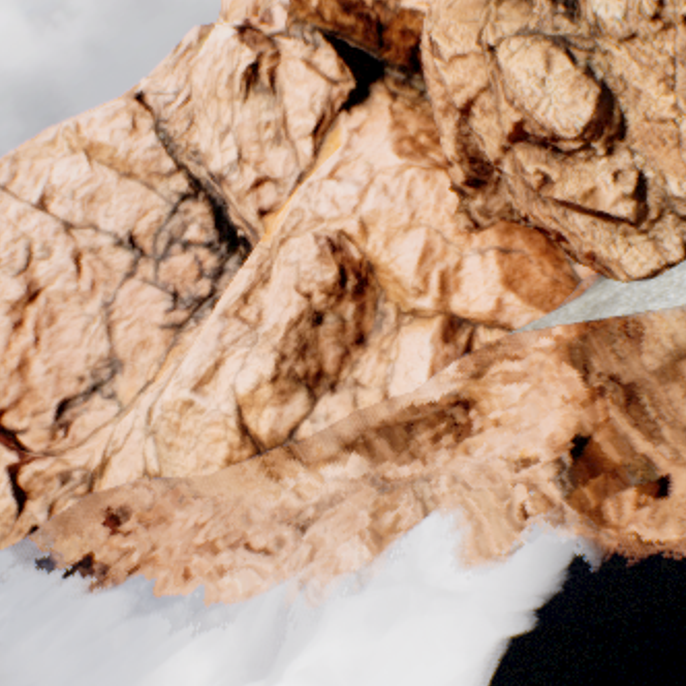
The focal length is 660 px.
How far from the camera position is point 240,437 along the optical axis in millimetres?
33140

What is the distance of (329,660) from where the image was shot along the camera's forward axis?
49.6ft

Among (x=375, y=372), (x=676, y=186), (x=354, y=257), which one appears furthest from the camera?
(x=354, y=257)

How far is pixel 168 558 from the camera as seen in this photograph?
25.8 metres

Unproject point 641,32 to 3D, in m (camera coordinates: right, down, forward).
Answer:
(9.88, -10.40, 23.84)

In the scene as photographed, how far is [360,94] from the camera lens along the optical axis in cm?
4247

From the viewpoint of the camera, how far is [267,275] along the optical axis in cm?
3958

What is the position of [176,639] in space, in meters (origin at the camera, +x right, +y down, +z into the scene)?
(-5.13, 9.08, 19.40)

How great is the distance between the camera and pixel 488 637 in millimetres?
13432

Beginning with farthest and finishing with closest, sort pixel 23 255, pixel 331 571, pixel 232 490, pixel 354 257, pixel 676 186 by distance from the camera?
pixel 23 255 > pixel 354 257 > pixel 232 490 > pixel 676 186 > pixel 331 571

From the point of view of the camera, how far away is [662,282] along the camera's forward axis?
26071mm

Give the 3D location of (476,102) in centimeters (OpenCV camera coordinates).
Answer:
(558, -1033, 2977)

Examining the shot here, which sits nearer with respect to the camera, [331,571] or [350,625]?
[350,625]

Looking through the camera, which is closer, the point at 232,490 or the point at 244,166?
the point at 232,490

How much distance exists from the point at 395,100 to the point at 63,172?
32555 mm

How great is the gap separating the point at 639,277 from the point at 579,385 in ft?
23.0

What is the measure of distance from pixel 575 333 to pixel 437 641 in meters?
16.0

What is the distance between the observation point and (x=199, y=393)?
3515 cm

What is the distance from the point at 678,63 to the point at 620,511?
53.2ft

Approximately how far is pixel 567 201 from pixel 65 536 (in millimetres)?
31689

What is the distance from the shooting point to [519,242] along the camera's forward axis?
3332cm

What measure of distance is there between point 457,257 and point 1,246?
1684 inches

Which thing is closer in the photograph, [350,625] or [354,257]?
[350,625]
